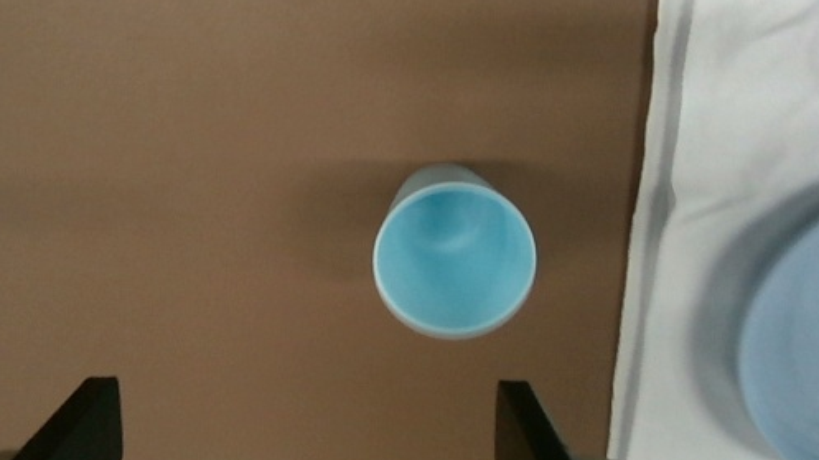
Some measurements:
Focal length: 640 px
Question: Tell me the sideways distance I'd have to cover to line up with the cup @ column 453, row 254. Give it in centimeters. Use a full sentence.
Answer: Seen from the wrist camera, the cup @ column 453, row 254 is offset from the fingertips by 7.2cm to the right.

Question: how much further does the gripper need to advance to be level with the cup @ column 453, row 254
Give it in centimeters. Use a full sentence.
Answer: The axial distance from the jaws to the cup @ column 453, row 254 is 21.3cm.

